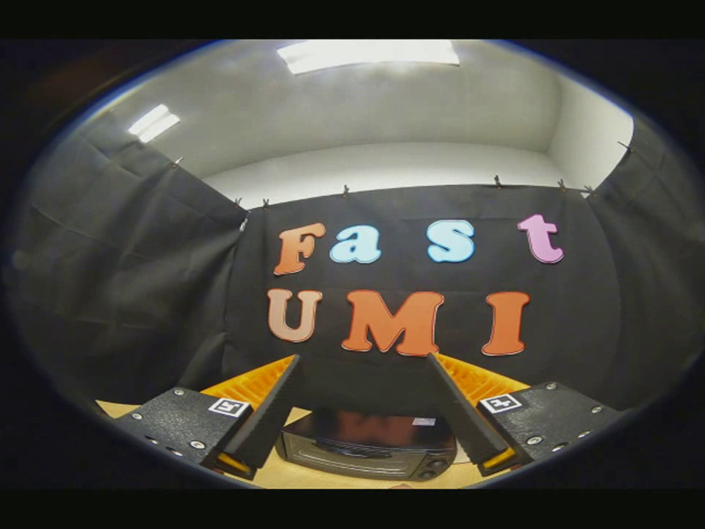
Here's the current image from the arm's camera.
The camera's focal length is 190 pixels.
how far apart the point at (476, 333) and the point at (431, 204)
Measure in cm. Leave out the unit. 68.3
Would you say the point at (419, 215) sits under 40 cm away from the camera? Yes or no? No.
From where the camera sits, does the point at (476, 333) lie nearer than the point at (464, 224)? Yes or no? Yes.
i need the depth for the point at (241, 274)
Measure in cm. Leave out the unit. 89.7
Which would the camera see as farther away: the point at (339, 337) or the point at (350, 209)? point at (350, 209)
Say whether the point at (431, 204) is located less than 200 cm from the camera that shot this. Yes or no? Yes.
